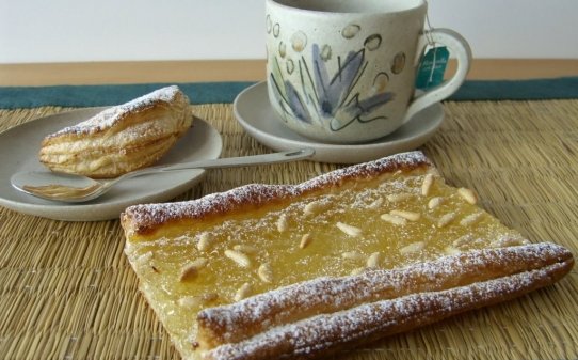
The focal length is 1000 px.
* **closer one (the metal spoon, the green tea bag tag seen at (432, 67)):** metal spoon
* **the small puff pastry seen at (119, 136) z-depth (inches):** 21
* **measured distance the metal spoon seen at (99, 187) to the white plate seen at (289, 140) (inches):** 5
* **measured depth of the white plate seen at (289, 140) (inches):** 23
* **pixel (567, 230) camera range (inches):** 20
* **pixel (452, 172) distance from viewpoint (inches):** 23
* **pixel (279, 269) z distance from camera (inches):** 18
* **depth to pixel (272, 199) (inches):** 19
